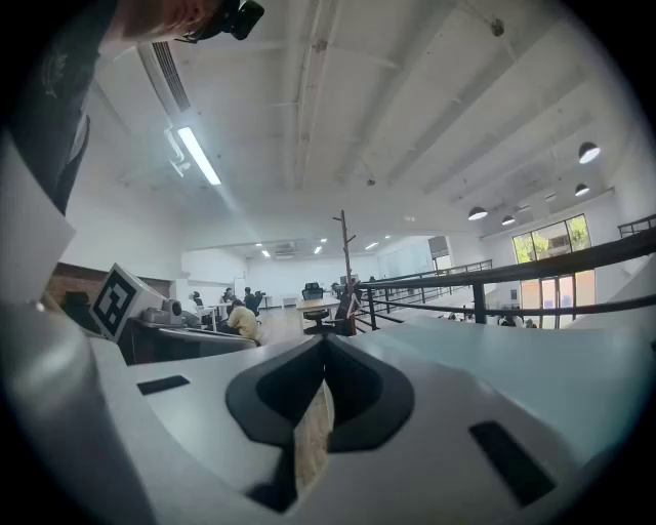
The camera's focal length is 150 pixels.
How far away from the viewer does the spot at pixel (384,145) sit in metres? 2.78 m.
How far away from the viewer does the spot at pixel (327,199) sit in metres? 3.89 m.
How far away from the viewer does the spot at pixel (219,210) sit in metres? 3.44 m.
